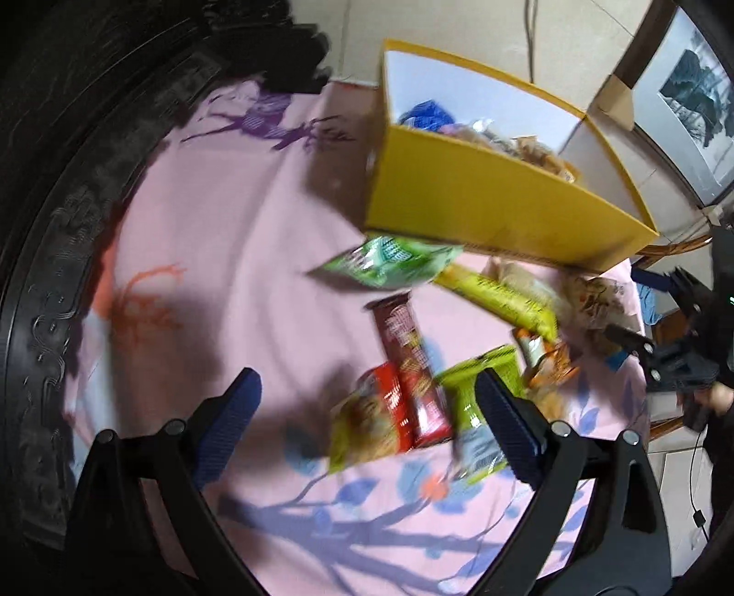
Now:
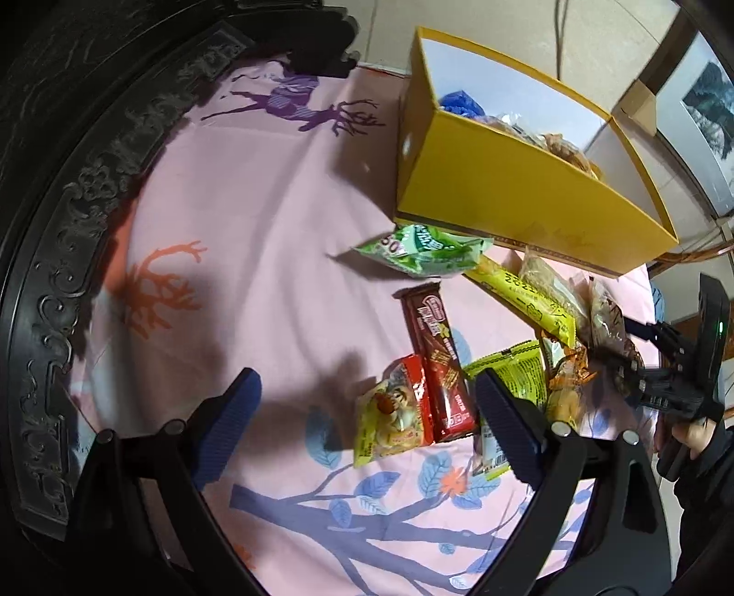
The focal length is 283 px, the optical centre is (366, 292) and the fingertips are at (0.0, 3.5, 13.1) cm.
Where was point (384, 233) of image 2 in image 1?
[353, 247]
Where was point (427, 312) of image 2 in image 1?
[397, 322]
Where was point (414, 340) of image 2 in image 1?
[384, 351]
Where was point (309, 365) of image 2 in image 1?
[285, 379]
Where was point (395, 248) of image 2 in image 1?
[361, 262]
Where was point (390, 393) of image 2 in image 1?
[362, 403]
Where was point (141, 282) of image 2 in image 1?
[126, 303]
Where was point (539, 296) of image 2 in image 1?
[513, 296]
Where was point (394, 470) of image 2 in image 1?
[372, 476]
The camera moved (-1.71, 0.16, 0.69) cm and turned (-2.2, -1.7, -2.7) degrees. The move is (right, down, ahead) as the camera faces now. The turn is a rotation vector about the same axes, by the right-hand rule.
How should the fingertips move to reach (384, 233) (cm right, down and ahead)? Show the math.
In image 1: (353, 247)
Lens distortion: small
With the camera's turn undone = (353, 247) rotated by (2.2, 1.7, 2.7) degrees = (364, 235)
Disparity in x = 364 - 384 = -20 px
Pixels from centre = 364 - 366 = -2 px
Depth = (focal length × move right - pixels from centre × move ahead) / disparity = (283 × (-1.71) - (-2) × 0.69) / (-20) = (-483.93 - (-1.38)) / (-20) = -482.55 / (-20) = 24.1 cm
Right of the camera = (x - centre x) × depth / focal length = (384 - 366) × 24.1 / 283 = 1.5 cm
Down from the camera = (y - centre y) × depth / focal length = (233 - 292) × 24.1 / 283 = -5.0 cm
From the fingertips = (right, down, depth) - fingertips = (1.5, -5.0, 24.1) - (0.0, 3.5, 13.1) = (1.5, -8.5, 11.0) cm
If I closed now, would that point be between the fingertips? no
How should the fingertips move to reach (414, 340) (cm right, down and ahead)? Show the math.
In image 1: (384, 351)
Lens distortion: small
With the camera's turn undone = (384, 351) rotated by (2.2, 1.7, 2.7) degrees = (390, 341)
Disparity in x = 390 - 414 = -24 px
Pixels from centre = 390 - 366 = 24 px
Depth = (focal length × move right - pixels from centre × move ahead) / disparity = (283 × (-1.71) - 24 × 0.69) / (-24) = (-483.93 - 16.56) / (-24) = -500.49 / (-24) = 20.9 cm
Right of the camera ≈ 3.6 cm
Down from the camera ≈ 3.7 cm
From the fingertips = (right, down, depth) - fingertips = (3.6, 3.7, 20.9) - (0.0, 3.5, 13.1) = (3.6, 0.2, 7.8) cm
If I closed now, would that point be between the fingertips? no
